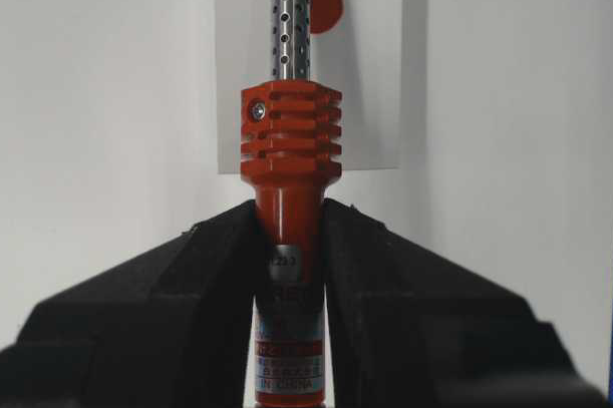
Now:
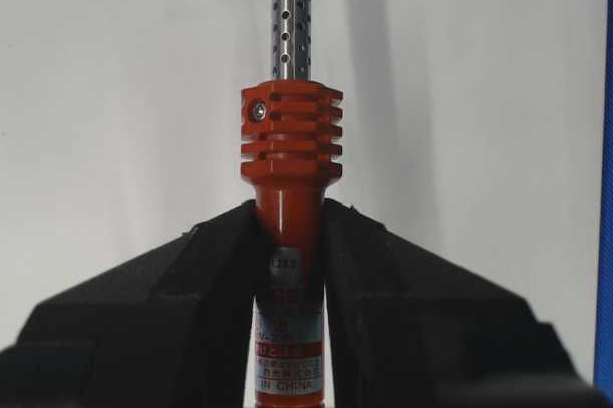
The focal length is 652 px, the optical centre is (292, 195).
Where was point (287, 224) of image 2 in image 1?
moved
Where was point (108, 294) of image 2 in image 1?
on the gripper
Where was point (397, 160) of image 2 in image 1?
hidden
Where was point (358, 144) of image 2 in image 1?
hidden
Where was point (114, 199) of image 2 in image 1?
hidden
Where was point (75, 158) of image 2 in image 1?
hidden
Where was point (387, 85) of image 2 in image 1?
hidden
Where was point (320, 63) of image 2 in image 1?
hidden
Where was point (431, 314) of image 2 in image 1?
on the gripper
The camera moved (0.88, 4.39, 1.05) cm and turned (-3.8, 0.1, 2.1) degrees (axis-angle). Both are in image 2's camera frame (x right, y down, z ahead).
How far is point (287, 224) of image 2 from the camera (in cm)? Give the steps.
In image 1: it moved, so can't triangulate
Estimated depth ~ 14.7 cm
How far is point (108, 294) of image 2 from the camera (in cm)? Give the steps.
In image 1: it moves with the camera, so can't triangulate
Estimated depth ~ 8.6 cm
